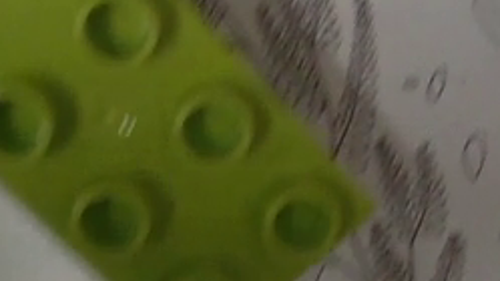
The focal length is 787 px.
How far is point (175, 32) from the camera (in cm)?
8.9
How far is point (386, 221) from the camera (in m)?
0.120
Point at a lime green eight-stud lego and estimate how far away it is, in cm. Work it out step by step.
Location: (99, 113)
Edges: (11, 191), (200, 11)
Apparent size = sqrt((200 - 11)**2 + (191 - 11)**2) = 261 px
Actual size ~ 3.0 cm
Depth = focal length * actual size / apparent size = 787 * 3.0 / 261 = 9.0 cm
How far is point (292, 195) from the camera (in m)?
0.093
